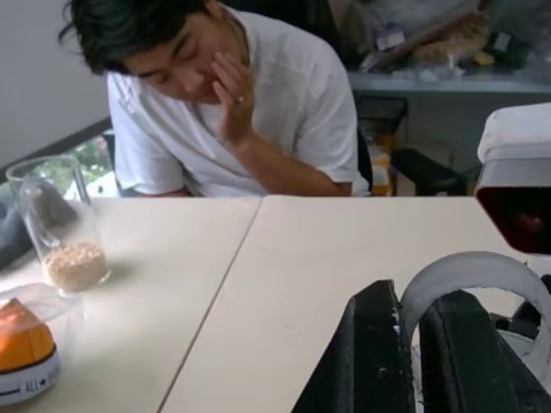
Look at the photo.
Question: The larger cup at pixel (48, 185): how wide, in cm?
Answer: roughly 6 cm

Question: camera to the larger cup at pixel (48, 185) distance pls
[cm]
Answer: roughly 48 cm

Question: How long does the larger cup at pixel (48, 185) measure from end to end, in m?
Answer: roughly 0.13 m

